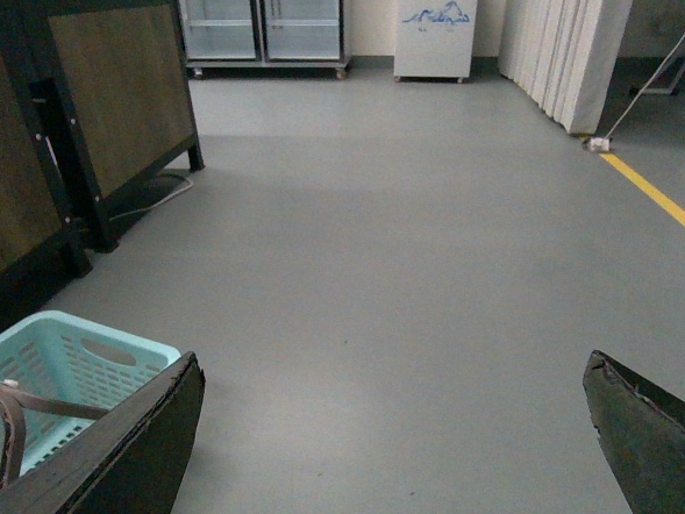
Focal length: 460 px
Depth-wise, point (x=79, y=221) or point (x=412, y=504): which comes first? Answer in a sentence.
Point (x=412, y=504) is in front.

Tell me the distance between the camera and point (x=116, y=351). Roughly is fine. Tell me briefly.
Somewhere near 27 inches.

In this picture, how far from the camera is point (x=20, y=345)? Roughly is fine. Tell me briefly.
26 inches or so.

